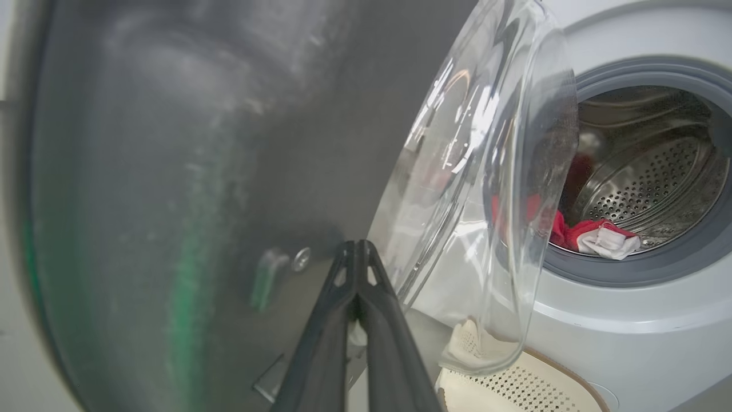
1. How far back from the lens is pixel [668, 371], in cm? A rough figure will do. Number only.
43
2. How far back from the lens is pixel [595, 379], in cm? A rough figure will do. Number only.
51
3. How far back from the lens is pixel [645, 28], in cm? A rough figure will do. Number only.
30
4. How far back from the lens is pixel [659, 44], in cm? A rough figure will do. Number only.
30
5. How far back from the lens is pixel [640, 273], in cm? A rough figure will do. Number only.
43
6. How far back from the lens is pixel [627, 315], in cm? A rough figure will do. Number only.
45
